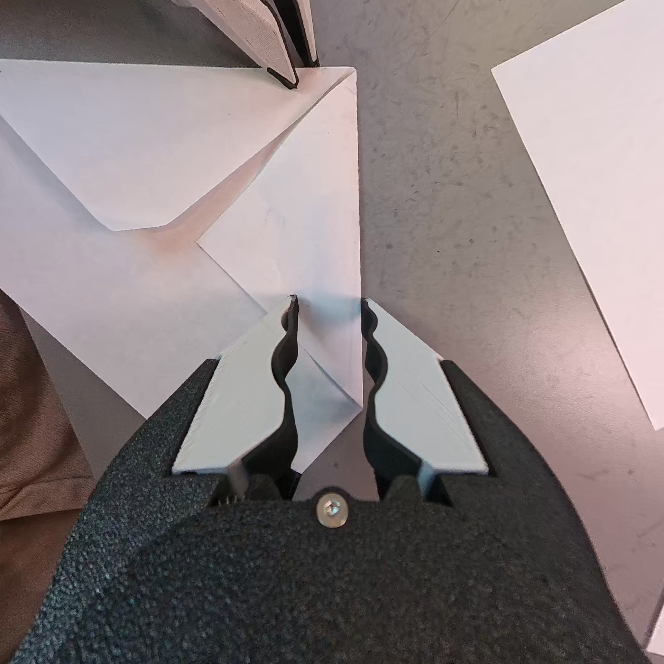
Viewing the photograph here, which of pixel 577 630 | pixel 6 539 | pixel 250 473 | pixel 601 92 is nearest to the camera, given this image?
pixel 577 630

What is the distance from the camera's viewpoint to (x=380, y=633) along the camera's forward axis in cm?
3.9

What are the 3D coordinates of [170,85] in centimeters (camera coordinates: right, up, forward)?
(-8.7, 13.2, 15.0)

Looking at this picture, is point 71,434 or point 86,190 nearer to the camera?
point 86,190

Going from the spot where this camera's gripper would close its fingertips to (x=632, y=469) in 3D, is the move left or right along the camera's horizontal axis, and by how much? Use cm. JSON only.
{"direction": "right", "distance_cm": 16.9}

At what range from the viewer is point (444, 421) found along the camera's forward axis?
0.074 metres

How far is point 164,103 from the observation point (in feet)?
0.492

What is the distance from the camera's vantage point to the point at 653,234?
0.151 meters

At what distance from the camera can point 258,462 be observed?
0.216ft

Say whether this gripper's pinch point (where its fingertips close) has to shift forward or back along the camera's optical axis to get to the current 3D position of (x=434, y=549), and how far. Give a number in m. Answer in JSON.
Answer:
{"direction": "back", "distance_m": 0.106}

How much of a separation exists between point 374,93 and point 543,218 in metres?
0.113

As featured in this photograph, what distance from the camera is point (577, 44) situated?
14.7 cm

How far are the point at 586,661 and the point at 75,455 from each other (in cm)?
25.6

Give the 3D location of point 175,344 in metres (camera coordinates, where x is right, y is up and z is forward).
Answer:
(-0.088, -0.007, 0.156)

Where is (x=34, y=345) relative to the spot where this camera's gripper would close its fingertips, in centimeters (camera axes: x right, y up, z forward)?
(-17.9, -2.2, 1.5)

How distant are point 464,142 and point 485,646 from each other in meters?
0.190

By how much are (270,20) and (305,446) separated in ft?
0.671

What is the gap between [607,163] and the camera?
0.150 meters

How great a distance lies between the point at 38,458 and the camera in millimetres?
176

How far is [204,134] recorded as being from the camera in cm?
15.1

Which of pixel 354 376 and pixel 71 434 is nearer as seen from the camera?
pixel 354 376

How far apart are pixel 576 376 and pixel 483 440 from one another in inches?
5.15

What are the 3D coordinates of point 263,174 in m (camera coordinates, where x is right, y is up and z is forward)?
(-0.038, 0.086, 0.152)

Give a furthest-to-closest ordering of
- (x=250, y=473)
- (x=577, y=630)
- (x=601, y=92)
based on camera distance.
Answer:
(x=601, y=92) → (x=250, y=473) → (x=577, y=630)

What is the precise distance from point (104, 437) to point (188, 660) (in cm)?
16.5

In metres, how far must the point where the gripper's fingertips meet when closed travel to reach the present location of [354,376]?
0.042
